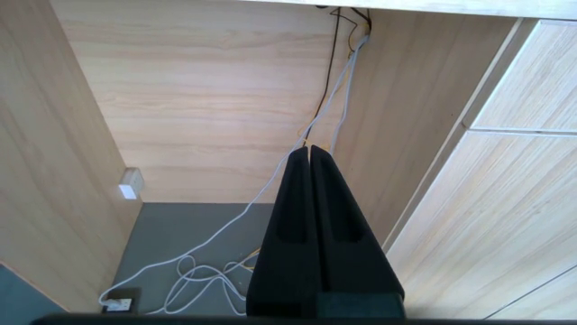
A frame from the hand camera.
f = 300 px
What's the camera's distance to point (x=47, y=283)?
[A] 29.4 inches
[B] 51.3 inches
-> A
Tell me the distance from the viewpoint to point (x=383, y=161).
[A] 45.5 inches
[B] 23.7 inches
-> B
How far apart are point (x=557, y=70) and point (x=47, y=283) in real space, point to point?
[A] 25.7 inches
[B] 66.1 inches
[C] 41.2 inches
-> C
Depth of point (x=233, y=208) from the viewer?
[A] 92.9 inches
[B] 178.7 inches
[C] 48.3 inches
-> C
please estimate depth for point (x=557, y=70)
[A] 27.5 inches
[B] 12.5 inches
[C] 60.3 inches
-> B
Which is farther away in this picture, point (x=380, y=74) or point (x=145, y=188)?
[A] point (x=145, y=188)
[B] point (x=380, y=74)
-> A
